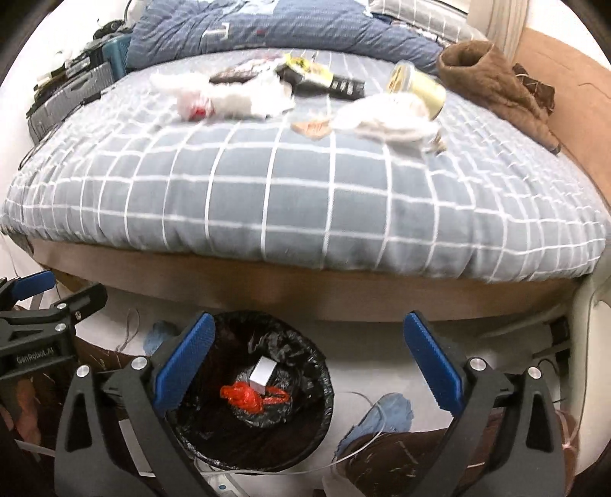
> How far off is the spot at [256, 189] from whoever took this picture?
7.0 inches.
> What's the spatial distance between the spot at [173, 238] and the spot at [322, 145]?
6.2 inches.
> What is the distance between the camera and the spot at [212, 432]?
11.7 inches.
